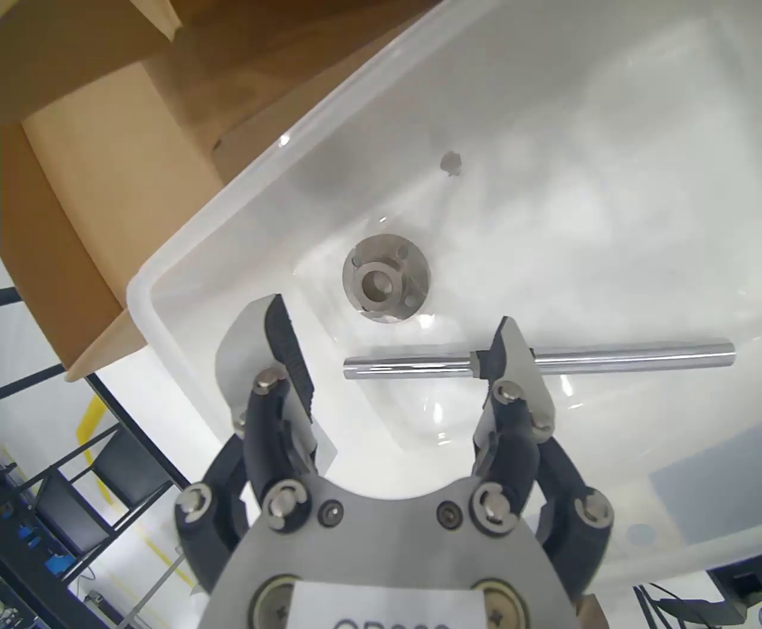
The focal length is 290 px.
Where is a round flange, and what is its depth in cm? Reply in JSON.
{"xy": [384, 276], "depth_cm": 16.4}
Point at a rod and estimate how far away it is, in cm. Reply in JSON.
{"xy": [646, 357], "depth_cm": 15.2}
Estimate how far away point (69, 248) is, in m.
0.24
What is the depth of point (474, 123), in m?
0.14
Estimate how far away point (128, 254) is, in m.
0.24
